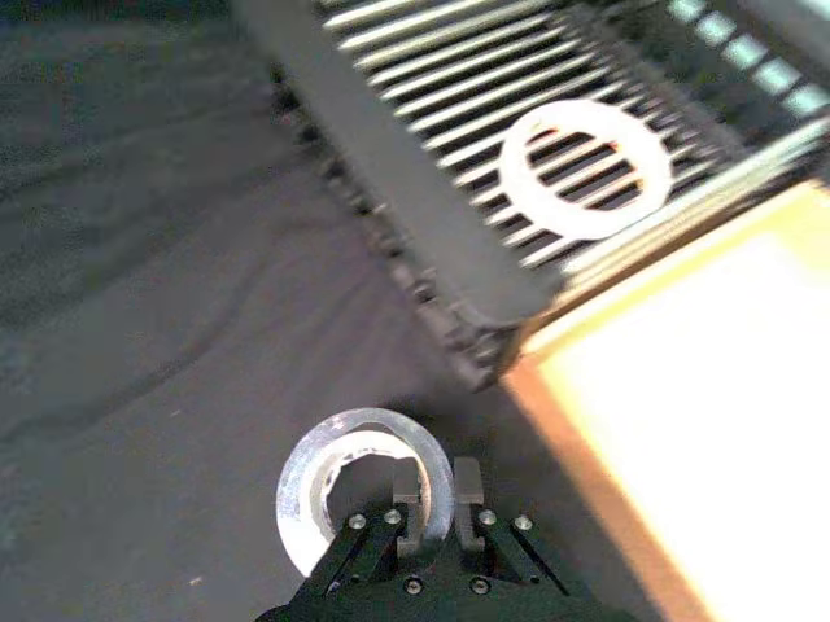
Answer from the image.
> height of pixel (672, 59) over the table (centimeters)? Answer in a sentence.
It's 2.9cm up.
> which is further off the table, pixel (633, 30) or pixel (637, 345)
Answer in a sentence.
Pixel (633, 30) is higher.
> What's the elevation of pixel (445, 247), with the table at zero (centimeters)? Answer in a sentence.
Its height is 8.6cm.
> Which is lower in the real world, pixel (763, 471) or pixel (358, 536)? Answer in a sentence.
It's pixel (763, 471).
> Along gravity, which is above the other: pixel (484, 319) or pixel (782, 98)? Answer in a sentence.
Pixel (484, 319) is higher.
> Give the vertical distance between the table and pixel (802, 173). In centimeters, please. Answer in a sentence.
Its height is 3.9cm.
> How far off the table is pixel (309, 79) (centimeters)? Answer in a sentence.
Its height is 8.6cm.
